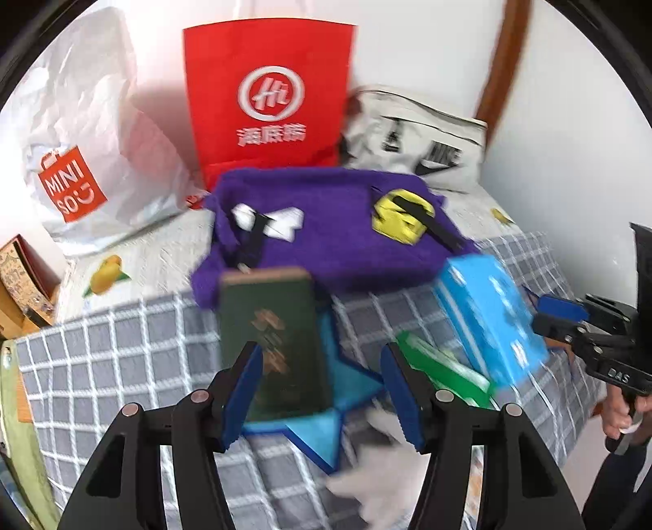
Prompt: Which of the green book located at (277, 338) and the surface at (351, 355) is the camera farther from?
Response: the surface at (351, 355)

Prompt: What's the spatial distance between the surface at (319, 459) and the green book located at (277, 338)?
Response: about 11.5 centimeters

Prompt: what depth is the surface at (484, 338) at
Response: about 21.6 centimeters

Prompt: Guess how far the surface at (257, 323) is from the lens.
Response: about 17.9 centimeters

